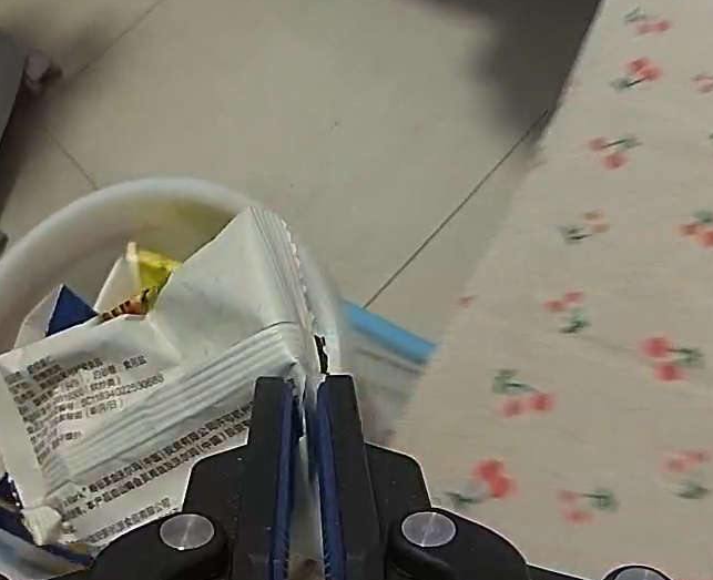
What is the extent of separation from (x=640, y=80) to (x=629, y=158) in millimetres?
36

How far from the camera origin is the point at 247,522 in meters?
0.08

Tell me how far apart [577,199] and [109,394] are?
0.515ft

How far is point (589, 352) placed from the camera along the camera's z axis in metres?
0.20

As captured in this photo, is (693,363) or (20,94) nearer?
(693,363)

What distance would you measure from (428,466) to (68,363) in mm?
105

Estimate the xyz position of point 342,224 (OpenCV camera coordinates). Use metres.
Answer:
(-0.013, -0.060, 0.628)

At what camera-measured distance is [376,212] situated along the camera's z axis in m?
0.62

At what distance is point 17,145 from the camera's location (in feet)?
2.77

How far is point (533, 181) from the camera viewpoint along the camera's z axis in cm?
22.7

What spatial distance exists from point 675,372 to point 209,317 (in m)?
0.13

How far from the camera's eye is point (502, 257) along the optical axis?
0.22 meters

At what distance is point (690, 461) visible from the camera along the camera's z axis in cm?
17.2

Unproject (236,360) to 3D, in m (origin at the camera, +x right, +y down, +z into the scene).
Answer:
(-0.025, 0.015, 0.142)

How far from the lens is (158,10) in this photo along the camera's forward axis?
35.08 inches

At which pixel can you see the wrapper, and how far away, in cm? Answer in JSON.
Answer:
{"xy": [166, 387], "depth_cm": 14.7}

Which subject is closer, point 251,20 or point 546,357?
point 546,357

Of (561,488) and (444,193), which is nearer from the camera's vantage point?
(561,488)
